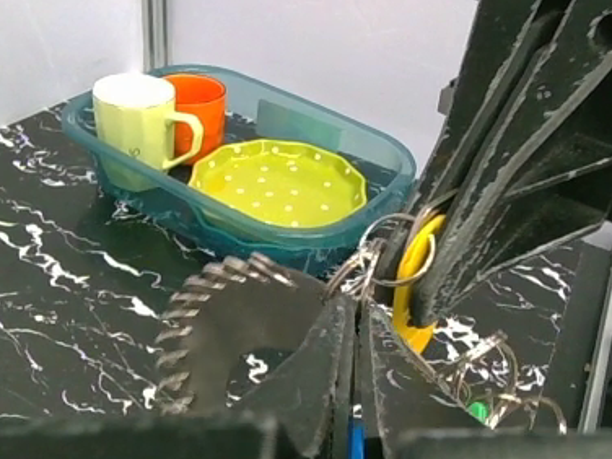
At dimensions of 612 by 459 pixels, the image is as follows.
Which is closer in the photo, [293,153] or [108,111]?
[108,111]

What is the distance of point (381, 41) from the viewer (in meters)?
0.822

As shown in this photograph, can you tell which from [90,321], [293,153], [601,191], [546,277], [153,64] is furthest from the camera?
[153,64]

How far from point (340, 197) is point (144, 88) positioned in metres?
0.241

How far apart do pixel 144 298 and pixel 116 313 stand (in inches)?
1.16

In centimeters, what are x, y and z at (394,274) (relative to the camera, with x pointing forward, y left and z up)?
(14.9, -2.1, -1.1)

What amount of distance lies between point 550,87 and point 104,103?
59.1 cm

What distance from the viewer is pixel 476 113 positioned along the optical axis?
15.2 cm

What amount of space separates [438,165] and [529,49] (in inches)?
1.48

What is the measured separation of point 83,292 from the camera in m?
0.605

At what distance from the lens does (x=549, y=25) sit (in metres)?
0.156

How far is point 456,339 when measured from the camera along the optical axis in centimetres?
60.0

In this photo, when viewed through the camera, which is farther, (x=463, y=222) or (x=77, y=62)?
(x=77, y=62)

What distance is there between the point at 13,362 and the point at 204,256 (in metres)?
0.202

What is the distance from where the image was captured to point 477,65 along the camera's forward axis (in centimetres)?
15.5

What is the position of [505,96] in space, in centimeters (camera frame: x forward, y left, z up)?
(15.3, -4.9, 3.3)

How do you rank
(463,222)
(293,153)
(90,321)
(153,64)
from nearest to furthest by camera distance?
(463,222) → (90,321) → (293,153) → (153,64)

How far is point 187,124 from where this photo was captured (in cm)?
69.1

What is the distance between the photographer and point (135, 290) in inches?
24.16

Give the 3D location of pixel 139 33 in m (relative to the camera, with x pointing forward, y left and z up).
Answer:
(0.985, 0.248, 0.295)

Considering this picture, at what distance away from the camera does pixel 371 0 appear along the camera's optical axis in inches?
31.66

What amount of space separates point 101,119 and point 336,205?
26.1 centimetres

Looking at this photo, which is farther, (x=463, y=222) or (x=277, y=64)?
(x=277, y=64)
